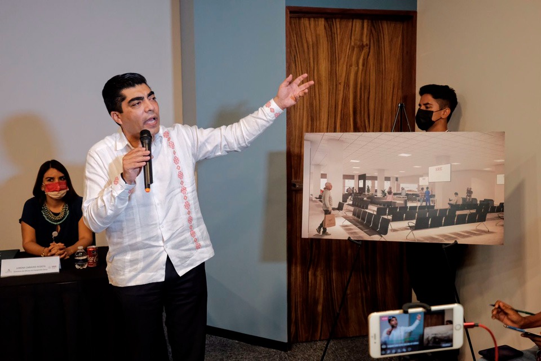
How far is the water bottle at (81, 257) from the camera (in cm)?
227.1
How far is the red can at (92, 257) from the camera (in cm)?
229.3
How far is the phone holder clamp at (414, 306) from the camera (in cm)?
91.5
